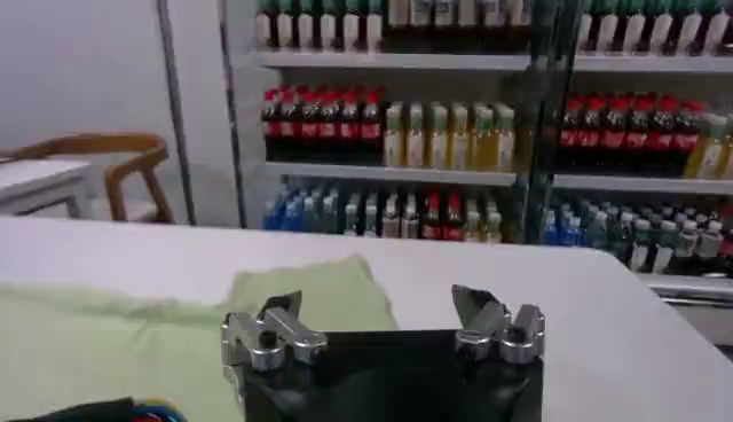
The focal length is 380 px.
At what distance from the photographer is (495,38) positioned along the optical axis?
3.809 feet

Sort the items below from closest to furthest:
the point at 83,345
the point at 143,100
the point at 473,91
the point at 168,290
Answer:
the point at 83,345, the point at 168,290, the point at 473,91, the point at 143,100

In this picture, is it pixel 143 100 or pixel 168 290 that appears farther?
pixel 143 100

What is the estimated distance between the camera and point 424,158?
4.213ft

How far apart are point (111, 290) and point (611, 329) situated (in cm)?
56.0

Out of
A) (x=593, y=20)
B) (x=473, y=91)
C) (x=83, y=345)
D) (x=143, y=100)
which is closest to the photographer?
(x=83, y=345)

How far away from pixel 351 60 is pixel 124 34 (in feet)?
4.47

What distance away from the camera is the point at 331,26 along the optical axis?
3.884 ft

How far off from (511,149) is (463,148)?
0.15 meters

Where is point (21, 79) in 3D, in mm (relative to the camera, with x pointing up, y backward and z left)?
(724, -1971, 1833)

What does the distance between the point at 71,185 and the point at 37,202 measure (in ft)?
0.32

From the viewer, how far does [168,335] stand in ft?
1.22

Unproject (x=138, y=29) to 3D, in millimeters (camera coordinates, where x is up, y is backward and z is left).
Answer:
(909, -1808, 1123)

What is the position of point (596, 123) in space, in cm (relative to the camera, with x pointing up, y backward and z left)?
(29.6, -117.6, -70.5)

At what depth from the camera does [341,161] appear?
130.7 cm

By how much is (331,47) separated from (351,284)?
3.235ft

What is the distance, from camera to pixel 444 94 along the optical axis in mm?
1528

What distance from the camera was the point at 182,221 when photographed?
2.12 m

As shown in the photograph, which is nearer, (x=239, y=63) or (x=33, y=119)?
(x=239, y=63)

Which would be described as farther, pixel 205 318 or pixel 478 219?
pixel 478 219

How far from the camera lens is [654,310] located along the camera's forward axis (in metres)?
0.43

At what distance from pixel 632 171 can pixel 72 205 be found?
168.5 cm

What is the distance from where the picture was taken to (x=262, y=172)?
1.33m
